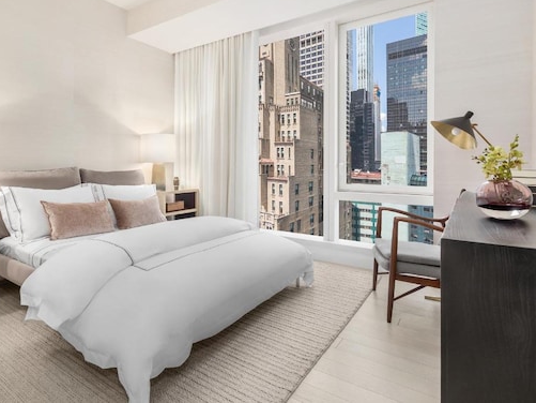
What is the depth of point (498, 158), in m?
1.269
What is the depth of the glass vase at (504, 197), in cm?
113.1
